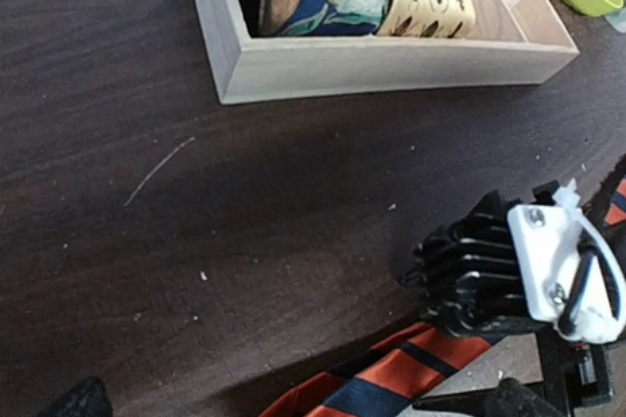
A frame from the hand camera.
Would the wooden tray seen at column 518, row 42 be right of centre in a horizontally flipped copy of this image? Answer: no
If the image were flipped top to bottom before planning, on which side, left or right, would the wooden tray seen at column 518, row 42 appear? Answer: right
